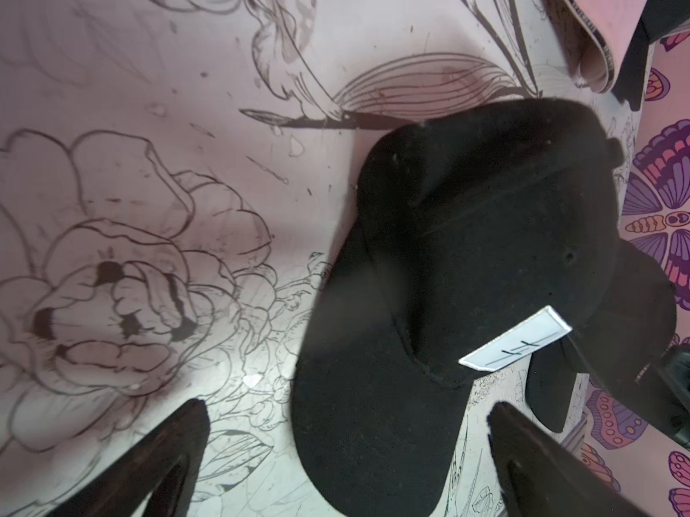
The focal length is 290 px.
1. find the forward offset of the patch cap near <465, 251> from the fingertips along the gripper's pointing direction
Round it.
2 inches
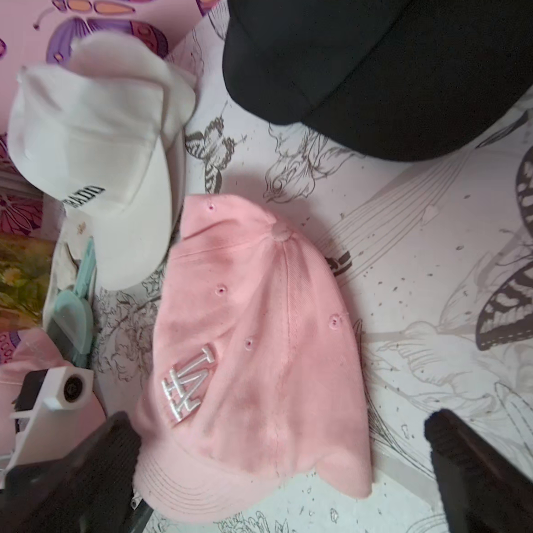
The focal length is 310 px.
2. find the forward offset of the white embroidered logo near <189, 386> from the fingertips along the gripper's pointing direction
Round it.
3 inches
